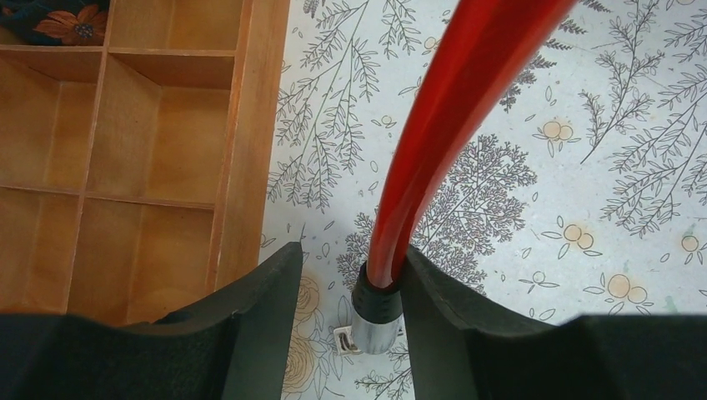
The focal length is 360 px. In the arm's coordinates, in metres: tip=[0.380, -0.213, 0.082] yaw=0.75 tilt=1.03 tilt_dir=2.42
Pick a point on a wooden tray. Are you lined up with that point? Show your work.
Wooden tray: at (138, 116)
Where the gripper would land if lowered straight down: (370, 252)
Error right in the image: about -0.149 m
Error up in the image: about 0.087 m
Image right, in the arm's axes = (cos(yaw), sin(yaw)) = (cos(0.75), sin(0.75)) = (0.732, 0.682)
Image up, in the arm's axes = (-sin(yaw), cos(yaw)) = (-0.682, 0.732)
Move = error right * image right + error up * image up = -0.149 * (0.732, 0.682) + 0.087 * (-0.682, 0.732) = (-0.168, -0.038) m
New position = tip + move = (0.380, -0.213) + (-0.168, -0.038) = (0.212, -0.251) m
Distance to move = sqrt((-0.168)^2 + (-0.038)^2) = 0.172 m
Lined up (within 0.02 m)? 0.172 >= 0.02, so no
